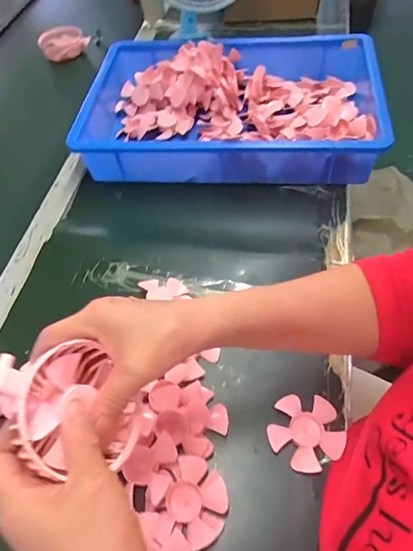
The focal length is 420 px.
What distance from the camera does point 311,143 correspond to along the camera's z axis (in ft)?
1.750

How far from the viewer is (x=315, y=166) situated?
22.17 inches

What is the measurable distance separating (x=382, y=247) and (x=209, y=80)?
72.5 centimetres

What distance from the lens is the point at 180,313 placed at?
0.292 m

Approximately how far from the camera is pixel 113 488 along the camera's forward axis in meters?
0.244

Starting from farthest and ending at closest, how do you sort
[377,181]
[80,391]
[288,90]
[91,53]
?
[377,181]
[91,53]
[288,90]
[80,391]

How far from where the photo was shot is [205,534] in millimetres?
354

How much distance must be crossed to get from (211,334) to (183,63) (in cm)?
50.8

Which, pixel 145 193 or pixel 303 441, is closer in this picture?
pixel 303 441

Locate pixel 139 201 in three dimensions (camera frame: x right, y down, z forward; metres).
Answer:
(-0.097, -0.106, 0.601)

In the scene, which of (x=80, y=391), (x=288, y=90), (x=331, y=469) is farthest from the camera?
(x=288, y=90)

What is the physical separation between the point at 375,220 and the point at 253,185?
0.665 meters

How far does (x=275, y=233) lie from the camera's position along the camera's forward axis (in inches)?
21.86

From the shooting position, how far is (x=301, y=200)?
1.937ft

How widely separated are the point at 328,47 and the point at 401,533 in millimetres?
699

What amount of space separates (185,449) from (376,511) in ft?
0.597

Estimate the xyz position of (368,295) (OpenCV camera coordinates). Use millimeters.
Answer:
(124, 16, 321)

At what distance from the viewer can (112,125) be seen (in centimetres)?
68.4

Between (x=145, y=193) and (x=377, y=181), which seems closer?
(x=145, y=193)

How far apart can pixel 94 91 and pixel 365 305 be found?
1.821 ft

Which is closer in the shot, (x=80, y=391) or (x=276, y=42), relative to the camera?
(x=80, y=391)

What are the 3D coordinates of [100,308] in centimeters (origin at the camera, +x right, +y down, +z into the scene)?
(-7.3, 2.3, 28.9)

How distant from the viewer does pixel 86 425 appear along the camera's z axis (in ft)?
0.892
